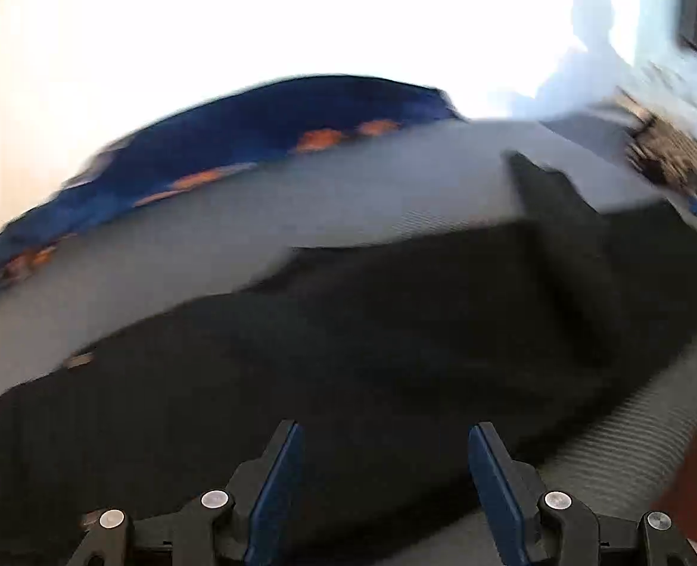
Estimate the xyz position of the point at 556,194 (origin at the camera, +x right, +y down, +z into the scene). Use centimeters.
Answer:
(21.4, -10.0, 33.7)

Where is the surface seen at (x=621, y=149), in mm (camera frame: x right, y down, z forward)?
(612, -338, 644)

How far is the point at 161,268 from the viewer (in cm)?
30.7

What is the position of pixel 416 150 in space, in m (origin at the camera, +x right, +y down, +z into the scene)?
(0.087, -0.179, 0.467)

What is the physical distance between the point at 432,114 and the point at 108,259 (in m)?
0.520

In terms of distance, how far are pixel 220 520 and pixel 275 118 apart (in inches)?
19.42

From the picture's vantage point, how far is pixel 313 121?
48.6 centimetres

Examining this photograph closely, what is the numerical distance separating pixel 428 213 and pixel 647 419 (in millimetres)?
253

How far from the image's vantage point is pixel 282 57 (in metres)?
0.493

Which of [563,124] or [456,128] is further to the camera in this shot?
[563,124]

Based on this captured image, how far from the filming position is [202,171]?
454mm

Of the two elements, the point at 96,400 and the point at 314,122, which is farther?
the point at 314,122

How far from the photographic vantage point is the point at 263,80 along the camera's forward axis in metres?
0.501

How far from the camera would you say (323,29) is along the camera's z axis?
489 mm

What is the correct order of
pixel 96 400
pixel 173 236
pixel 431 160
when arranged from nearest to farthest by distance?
pixel 96 400 → pixel 173 236 → pixel 431 160

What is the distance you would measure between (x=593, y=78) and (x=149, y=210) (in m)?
1.032

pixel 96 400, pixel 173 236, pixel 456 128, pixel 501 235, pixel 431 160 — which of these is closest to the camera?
pixel 96 400

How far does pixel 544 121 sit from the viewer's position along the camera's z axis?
0.722 m

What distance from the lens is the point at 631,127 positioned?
0.647 m

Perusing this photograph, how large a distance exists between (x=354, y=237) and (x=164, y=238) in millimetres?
202

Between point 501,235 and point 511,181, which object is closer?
point 501,235

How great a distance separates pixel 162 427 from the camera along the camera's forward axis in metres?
0.170

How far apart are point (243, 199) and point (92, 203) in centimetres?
23.2
